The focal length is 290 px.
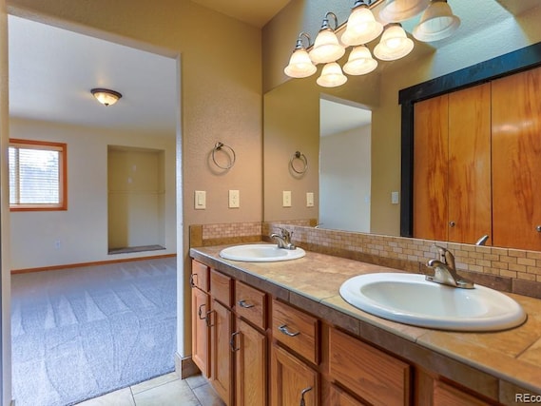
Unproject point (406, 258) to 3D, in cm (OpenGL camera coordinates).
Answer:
(57, -23, -120)

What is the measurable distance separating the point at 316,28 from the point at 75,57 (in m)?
2.02

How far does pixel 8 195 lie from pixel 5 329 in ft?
1.97

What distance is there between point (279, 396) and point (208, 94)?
1.66m

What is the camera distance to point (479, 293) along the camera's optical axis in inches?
33.1

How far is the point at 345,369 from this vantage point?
31.5 inches

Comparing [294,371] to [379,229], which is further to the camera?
[379,229]

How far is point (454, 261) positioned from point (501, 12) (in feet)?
2.90

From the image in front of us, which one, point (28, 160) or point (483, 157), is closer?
point (483, 157)

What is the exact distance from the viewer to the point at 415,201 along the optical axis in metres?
1.25

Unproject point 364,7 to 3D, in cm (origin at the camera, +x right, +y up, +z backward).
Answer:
(42, 87, -127)

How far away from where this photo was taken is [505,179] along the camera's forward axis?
99 centimetres

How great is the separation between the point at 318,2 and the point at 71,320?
3.21m

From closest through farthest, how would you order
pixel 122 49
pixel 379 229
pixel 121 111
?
pixel 379 229
pixel 122 49
pixel 121 111

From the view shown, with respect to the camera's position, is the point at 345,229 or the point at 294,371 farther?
the point at 345,229

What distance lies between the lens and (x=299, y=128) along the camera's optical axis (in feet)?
6.42

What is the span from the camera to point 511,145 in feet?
3.19

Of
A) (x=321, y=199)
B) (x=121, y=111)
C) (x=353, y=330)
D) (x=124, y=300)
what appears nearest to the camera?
(x=353, y=330)

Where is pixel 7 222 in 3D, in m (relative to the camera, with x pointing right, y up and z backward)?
(-1.22, -0.09, -1.34)

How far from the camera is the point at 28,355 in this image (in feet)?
6.79

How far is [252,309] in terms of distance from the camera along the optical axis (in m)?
1.20

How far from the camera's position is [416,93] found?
1253 millimetres

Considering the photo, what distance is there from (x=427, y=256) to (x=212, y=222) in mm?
1233
